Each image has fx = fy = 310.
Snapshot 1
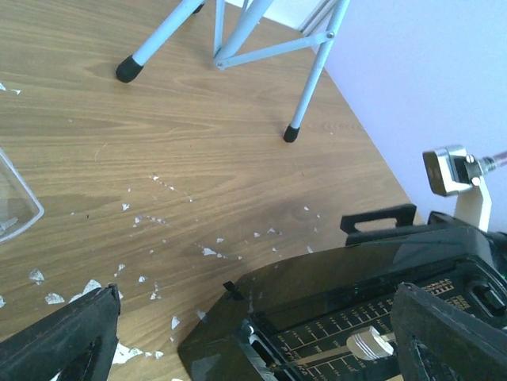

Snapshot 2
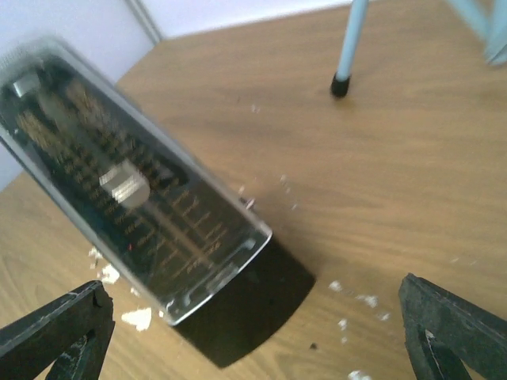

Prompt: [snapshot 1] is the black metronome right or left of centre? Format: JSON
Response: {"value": "right"}

